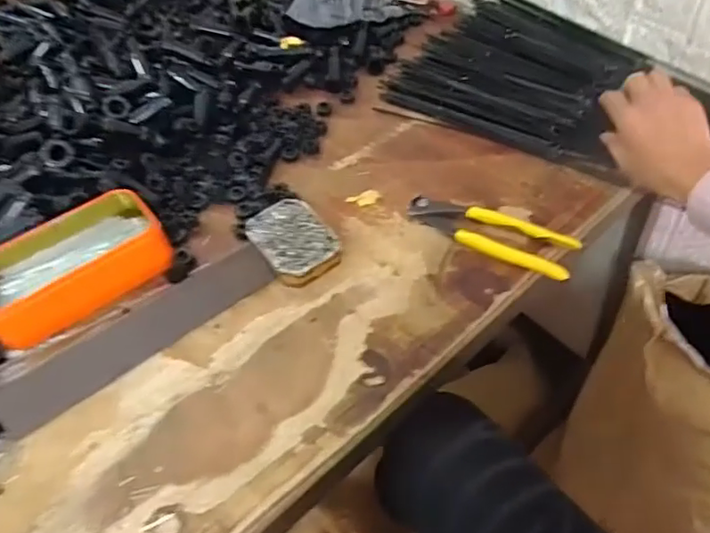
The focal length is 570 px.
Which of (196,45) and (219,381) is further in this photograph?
(196,45)

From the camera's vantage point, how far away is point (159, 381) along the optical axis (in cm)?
48.6

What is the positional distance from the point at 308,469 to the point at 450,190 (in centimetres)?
29.5

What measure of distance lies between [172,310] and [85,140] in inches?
7.96

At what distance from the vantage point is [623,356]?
2.357 ft

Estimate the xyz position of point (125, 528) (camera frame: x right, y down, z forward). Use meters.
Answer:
(-0.147, 0.172, 0.422)

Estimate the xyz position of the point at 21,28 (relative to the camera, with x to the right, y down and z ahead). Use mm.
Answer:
(-422, -311, 803)

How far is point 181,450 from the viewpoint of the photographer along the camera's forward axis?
448 millimetres

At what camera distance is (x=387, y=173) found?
0.599 meters

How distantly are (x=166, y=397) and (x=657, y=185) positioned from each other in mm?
434

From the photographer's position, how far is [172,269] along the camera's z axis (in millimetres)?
547

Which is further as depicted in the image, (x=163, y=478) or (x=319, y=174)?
(x=319, y=174)

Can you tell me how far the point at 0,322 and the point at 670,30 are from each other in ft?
2.213

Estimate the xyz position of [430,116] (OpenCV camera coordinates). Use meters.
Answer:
(0.089, -0.173, 0.643)

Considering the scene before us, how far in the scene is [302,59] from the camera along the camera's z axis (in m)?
0.696

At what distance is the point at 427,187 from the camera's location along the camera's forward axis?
0.581m

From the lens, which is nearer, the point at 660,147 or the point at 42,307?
the point at 660,147

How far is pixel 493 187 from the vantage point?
0.571m

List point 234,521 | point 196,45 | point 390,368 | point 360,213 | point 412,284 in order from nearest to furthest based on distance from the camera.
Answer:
1. point 234,521
2. point 390,368
3. point 412,284
4. point 360,213
5. point 196,45

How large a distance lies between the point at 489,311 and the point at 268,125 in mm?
330

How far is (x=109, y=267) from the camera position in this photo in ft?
1.729

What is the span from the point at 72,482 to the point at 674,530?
0.591 metres

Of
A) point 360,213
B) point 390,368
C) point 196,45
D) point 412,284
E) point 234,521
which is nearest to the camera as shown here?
point 234,521
